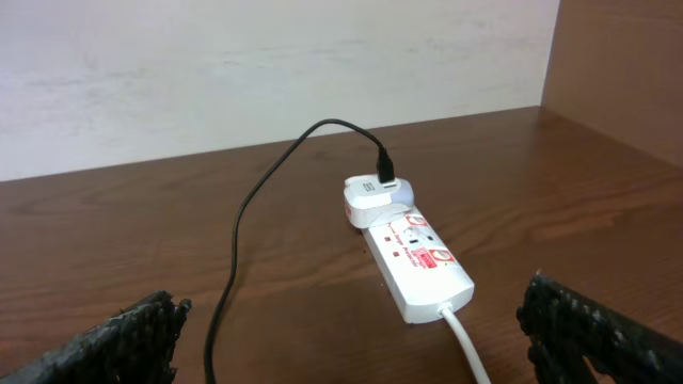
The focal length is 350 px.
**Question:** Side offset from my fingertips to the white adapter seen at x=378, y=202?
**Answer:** Estimate: 38 millimetres right.

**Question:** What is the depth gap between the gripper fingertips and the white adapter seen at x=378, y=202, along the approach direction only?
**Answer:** 234 millimetres more.

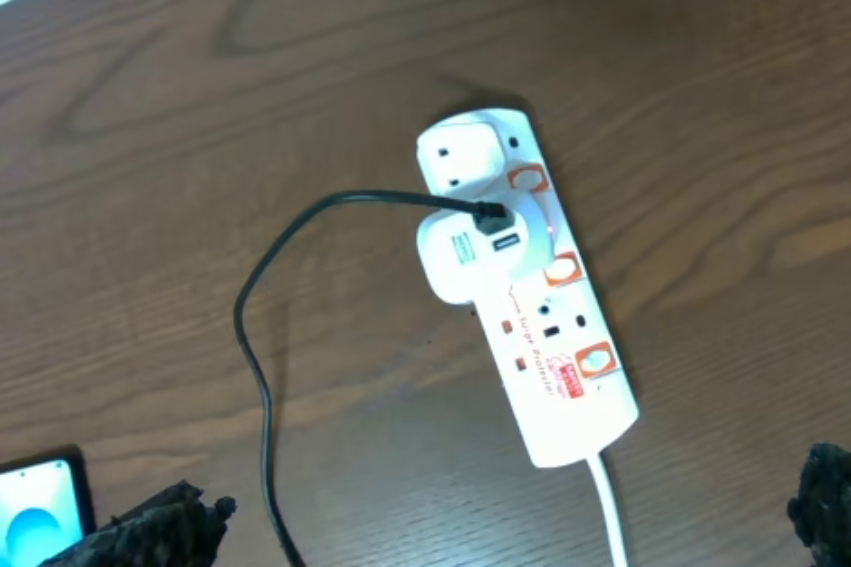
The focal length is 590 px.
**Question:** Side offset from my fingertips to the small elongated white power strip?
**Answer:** Estimate: 11 millimetres right.

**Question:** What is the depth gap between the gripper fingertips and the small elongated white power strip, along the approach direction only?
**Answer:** 207 millimetres more.

